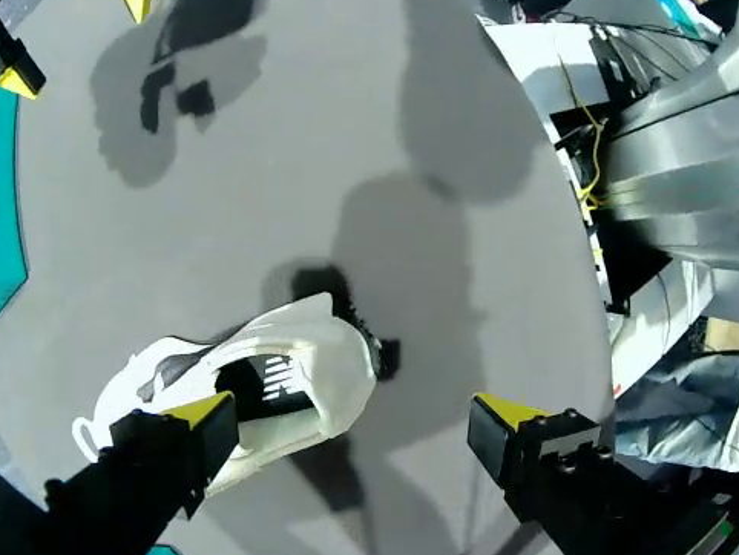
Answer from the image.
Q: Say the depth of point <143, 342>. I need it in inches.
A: 9.9 in.
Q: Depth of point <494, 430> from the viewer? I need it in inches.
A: 3.2 in.
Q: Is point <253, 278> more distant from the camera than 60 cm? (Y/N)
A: N.
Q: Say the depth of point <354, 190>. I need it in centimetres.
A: 25.8 cm.
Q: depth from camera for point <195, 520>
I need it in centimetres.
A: 26.6 cm.
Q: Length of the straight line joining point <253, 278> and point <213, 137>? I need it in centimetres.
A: 13.3 cm.
